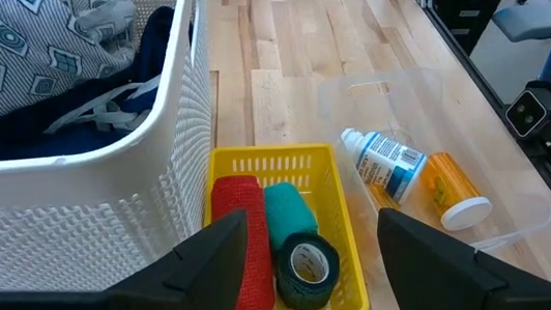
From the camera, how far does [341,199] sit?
0.287 metres

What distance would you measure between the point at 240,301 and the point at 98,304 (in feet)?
0.727

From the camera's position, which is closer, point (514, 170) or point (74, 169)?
point (74, 169)

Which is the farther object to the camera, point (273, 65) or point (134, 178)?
point (273, 65)

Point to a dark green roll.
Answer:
[302,257]

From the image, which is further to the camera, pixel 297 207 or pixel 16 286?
pixel 297 207

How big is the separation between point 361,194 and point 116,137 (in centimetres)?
21.6

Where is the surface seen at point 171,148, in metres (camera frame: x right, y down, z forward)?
(-0.039, -0.002, 0.128)

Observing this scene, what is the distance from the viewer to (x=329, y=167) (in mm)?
318

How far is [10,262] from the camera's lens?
0.148 metres

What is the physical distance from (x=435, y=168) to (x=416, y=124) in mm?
106

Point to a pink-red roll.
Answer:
[258, 254]

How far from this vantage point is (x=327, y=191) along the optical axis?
0.316 metres

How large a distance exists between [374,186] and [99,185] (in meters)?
0.273

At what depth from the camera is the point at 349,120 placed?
43.9 cm

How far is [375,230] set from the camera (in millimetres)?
298

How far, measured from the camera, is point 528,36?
22.65 inches

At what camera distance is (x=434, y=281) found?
0.235 feet

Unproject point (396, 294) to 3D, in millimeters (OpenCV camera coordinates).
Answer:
(33, 39, 91)
